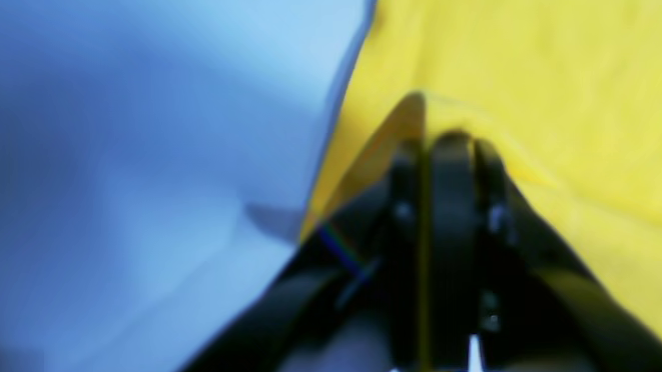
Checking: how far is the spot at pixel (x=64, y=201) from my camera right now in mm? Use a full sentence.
As far as I can tell, the spot at pixel (x=64, y=201) is 211 millimeters from the camera.
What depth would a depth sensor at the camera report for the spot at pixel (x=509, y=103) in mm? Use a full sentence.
The spot at pixel (x=509, y=103) appears at a camera distance of 212 millimeters.
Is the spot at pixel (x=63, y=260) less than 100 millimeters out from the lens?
No
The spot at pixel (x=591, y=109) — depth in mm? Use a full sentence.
Along the camera's viewing axis, the spot at pixel (x=591, y=109) is 210 millimeters out.
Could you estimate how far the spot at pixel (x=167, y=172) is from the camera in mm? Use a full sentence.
The spot at pixel (x=167, y=172) is at a depth of 211 millimeters.
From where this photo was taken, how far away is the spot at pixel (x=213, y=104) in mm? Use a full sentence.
Relative to the camera, the spot at pixel (x=213, y=104) sits at a depth of 215 millimeters.
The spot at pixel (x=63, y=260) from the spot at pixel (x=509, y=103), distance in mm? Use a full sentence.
The 3D distance between the spot at pixel (x=63, y=260) and the spot at pixel (x=509, y=103) comes to 172 millimeters.
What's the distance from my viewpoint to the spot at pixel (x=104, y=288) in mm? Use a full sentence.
The distance between the lens and the spot at pixel (x=104, y=288) is 206 millimeters.
